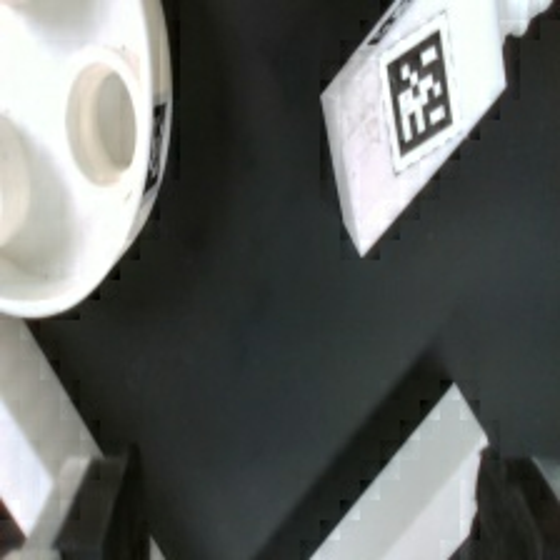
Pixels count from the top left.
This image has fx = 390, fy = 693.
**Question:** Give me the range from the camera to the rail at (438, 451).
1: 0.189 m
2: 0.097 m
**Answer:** 1: 0.189 m

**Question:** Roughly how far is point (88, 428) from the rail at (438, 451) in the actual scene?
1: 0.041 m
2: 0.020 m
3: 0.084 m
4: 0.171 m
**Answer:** 4: 0.171 m

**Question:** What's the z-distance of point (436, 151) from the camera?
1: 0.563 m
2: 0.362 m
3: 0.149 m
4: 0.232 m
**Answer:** 3: 0.149 m

